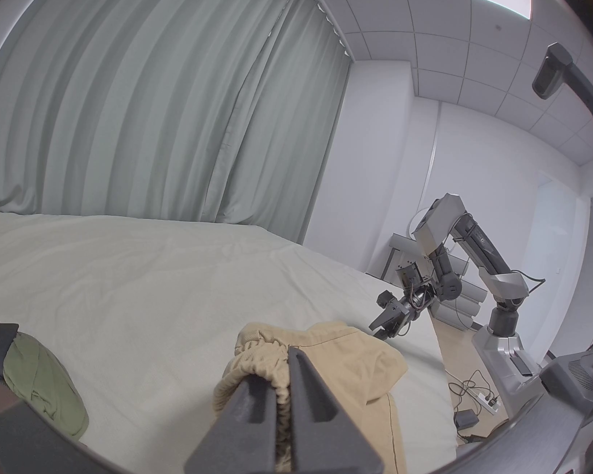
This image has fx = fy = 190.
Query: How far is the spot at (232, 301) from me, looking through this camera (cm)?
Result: 42.3 centimetres
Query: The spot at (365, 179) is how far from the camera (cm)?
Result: 203.8 centimetres
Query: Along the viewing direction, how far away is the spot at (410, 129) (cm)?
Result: 233.7 centimetres
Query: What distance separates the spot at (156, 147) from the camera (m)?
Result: 0.817 metres
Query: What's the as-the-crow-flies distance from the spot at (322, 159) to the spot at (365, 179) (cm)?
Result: 54.4 centimetres
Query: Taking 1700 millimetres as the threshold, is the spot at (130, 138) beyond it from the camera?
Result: No
